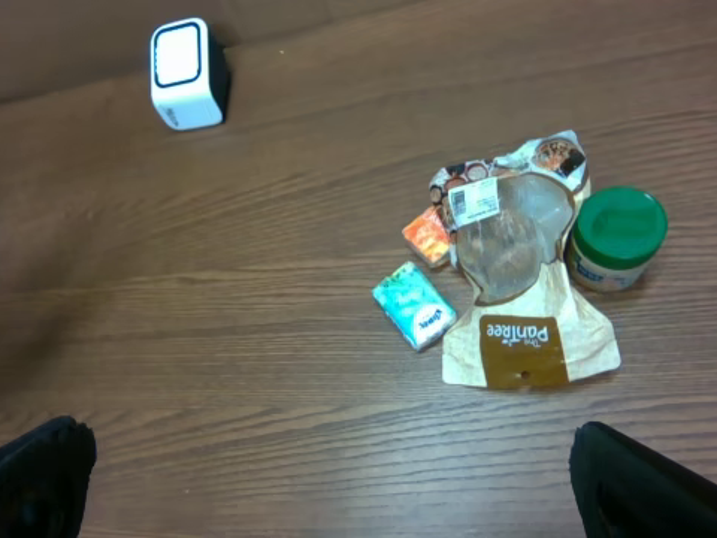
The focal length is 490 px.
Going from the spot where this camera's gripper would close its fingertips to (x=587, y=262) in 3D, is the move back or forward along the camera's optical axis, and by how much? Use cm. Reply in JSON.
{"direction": "forward", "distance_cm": 31.6}

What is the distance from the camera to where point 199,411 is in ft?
1.697

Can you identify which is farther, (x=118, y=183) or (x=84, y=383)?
(x=118, y=183)

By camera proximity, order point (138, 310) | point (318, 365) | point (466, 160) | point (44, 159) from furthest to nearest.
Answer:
point (44, 159), point (138, 310), point (466, 160), point (318, 365)

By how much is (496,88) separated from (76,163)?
61.5 centimetres

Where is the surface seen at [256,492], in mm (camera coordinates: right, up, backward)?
(-100, -218, -470)

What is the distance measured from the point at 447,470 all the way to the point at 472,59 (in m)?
0.472

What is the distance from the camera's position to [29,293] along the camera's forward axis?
64.8 centimetres

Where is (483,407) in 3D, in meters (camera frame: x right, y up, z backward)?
(0.113, -0.126, -0.446)

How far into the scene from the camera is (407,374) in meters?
0.475

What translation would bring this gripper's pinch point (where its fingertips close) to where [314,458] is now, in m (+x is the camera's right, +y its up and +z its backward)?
(-0.039, -0.148, -0.373)

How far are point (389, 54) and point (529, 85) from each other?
0.188m

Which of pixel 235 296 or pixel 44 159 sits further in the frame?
pixel 44 159

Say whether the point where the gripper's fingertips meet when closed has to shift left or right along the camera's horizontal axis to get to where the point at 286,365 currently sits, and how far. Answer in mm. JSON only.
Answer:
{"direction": "left", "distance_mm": 73}

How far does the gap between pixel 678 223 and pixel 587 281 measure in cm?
11.5

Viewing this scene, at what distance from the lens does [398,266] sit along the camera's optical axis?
0.521 metres

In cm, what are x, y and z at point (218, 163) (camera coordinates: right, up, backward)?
(-18.8, 14.2, -64.5)

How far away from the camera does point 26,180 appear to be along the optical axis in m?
0.740

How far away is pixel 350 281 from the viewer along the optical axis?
529mm

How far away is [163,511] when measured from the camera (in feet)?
1.592

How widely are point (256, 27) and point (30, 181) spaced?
426 mm

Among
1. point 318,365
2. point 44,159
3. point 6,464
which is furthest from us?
point 44,159

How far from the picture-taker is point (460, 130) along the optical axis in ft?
1.852

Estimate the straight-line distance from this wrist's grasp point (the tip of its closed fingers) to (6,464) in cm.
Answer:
5.5

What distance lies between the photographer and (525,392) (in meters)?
0.442

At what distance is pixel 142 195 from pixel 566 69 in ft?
1.843

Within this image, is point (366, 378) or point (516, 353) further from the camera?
point (366, 378)
